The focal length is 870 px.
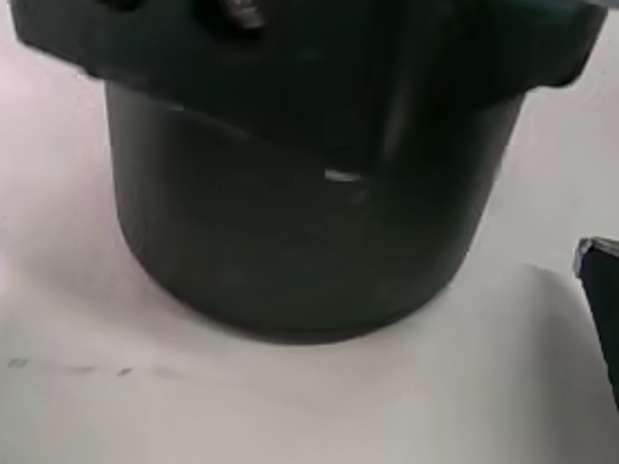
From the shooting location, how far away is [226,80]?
0.207 feet

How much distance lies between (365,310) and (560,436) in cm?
2.5

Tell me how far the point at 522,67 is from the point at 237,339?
46 millimetres

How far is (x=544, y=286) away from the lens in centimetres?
11.3

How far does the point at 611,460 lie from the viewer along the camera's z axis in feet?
0.325

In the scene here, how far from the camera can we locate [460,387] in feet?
0.337

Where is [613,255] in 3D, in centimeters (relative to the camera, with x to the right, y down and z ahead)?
(3.2, 0.2, 9.7)

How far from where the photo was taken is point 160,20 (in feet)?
0.205

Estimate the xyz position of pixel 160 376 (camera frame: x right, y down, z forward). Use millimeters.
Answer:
(-17, 17, 100)

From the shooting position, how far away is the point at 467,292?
0.112 metres

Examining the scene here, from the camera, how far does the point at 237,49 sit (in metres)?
0.062

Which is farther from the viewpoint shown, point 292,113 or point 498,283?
point 498,283

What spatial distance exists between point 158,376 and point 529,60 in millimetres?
53

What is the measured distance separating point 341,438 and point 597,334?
3.6 cm

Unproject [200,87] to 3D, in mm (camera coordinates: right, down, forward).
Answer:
(-8, -11, 65)

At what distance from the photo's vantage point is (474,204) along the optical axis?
0.328ft

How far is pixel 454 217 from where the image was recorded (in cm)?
9.7

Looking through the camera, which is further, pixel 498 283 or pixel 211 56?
pixel 498 283

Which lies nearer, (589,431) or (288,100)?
(288,100)

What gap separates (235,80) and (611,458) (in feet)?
0.209

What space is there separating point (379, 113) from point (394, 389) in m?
0.047
